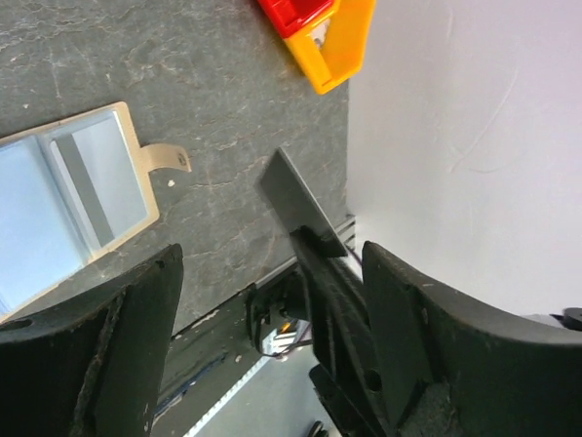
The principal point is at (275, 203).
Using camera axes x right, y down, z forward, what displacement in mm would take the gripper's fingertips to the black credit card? (12, -22, 45)
